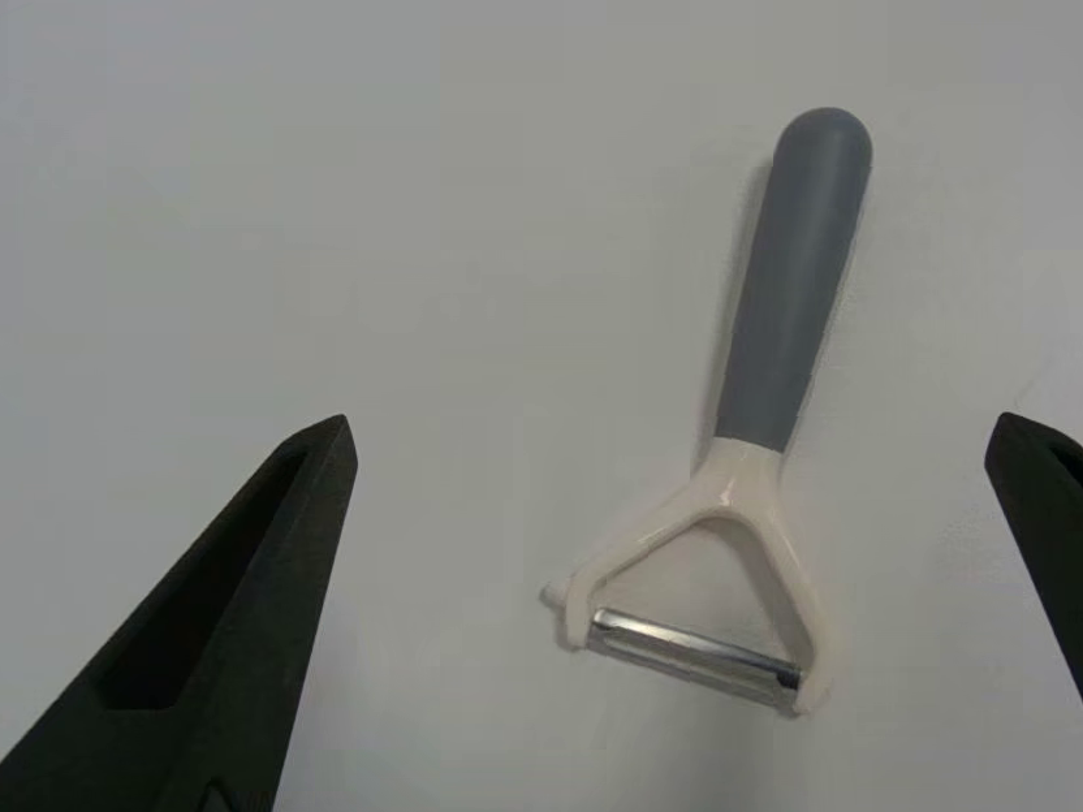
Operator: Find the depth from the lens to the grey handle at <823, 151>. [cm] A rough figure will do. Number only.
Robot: 20
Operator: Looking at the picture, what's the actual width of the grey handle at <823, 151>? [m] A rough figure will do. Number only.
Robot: 0.02
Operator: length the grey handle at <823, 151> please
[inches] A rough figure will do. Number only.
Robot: 3
